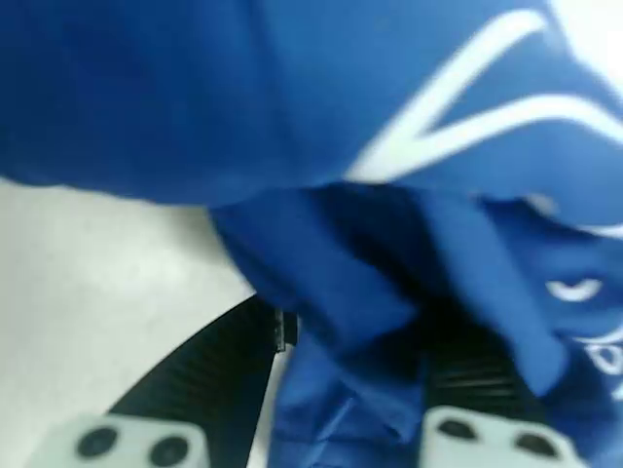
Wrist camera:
1. I want to know how far point (147, 406) is from the camera. Give it in centimetres.
8
2. I need to know: is point (218, 362) over 5 centimetres from the camera?
Yes
3. How far is point (439, 391) to point (147, 406), in centimetres?
6
4. how far away is point (201, 383) from point (439, 409)
Give it in centimetres.
5
5. Based on this photo, what's the distance between point (76, 441) and point (218, 362), in centimetres?
3
6. what depth is point (125, 401) at
Give it in centimetres.
8
7. Give me the depth of point (201, 383). Give it in centimetres.
9
